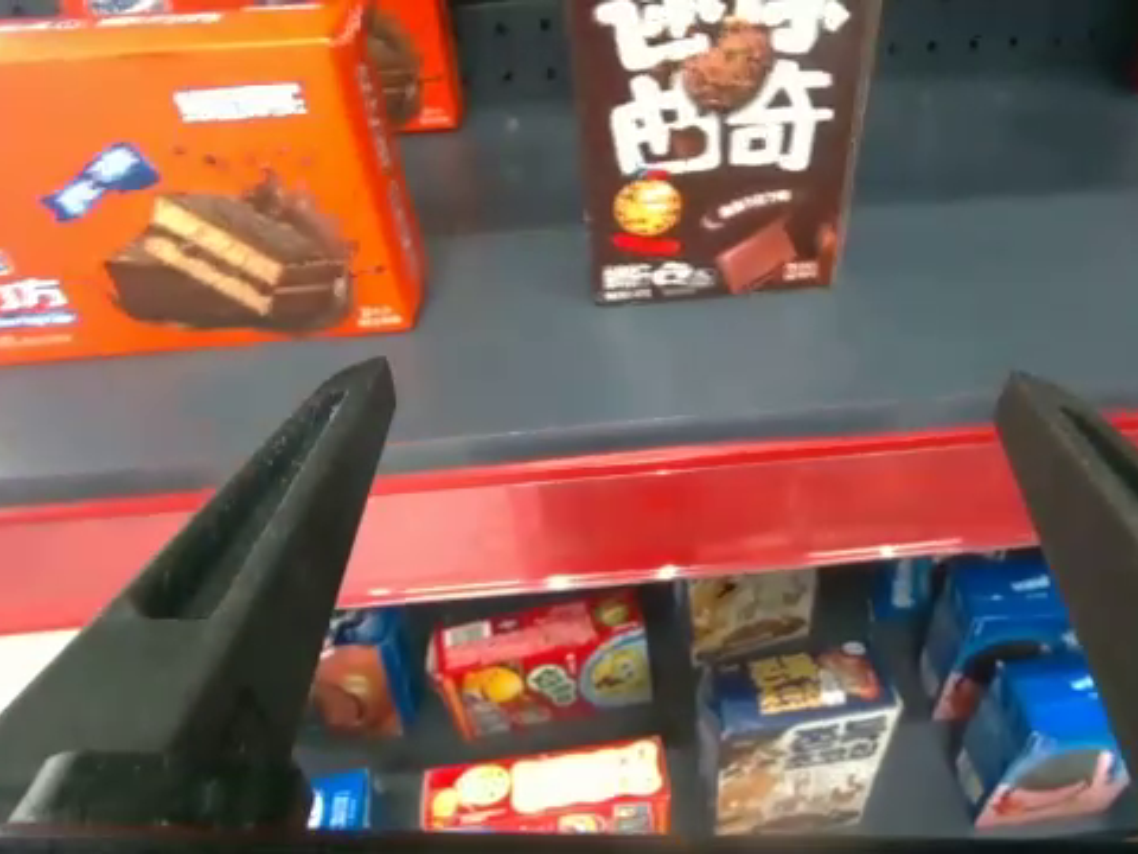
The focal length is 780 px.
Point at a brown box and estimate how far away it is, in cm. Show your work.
Position in the image: (719, 93)
Edge pixels: (582, 151), (854, 151)
Size in the image = 854 - 582 = 272 px
True size ≈ 8.8 cm
Depth = focal length · true size / size in the image = 780 · 8.8 / 272 = 25.2 cm
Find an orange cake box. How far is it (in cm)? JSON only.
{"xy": [141, 190], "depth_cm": 24.5}
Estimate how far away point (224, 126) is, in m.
0.233
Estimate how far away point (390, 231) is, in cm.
26.0
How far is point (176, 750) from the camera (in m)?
0.065
